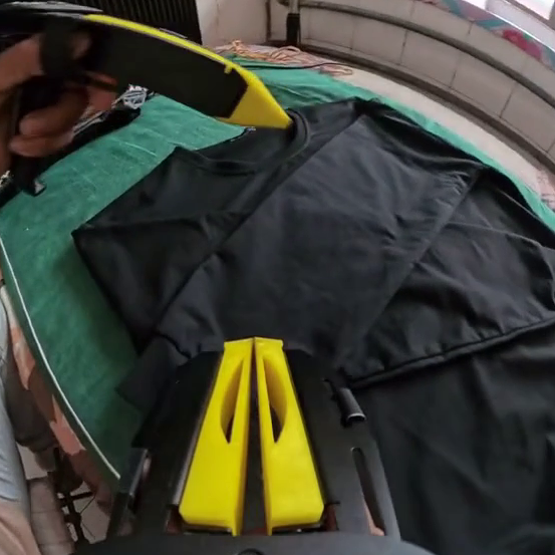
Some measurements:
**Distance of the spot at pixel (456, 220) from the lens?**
395 millimeters

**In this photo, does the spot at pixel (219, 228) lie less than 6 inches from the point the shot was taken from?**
no

